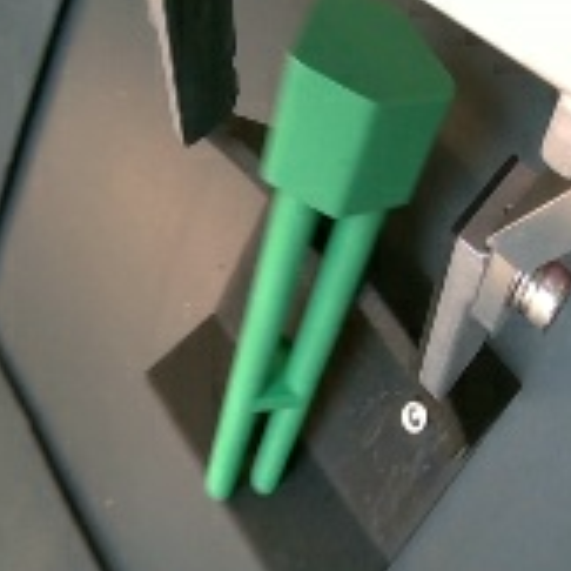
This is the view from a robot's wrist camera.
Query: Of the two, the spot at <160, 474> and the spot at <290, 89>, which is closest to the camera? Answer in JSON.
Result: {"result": "spot at <290, 89>"}
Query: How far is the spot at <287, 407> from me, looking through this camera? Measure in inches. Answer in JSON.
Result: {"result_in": 7.6}
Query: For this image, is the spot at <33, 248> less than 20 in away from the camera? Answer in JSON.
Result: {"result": true}
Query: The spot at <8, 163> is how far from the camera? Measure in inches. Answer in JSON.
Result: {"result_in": 14.1}
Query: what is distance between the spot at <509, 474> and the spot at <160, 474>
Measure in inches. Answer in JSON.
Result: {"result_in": 7.3}
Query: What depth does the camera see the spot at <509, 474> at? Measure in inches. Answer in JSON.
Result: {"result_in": 8.0}
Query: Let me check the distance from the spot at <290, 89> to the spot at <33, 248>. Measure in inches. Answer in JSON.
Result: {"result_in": 11.3}
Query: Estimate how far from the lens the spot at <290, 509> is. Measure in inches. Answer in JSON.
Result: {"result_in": 9.1}
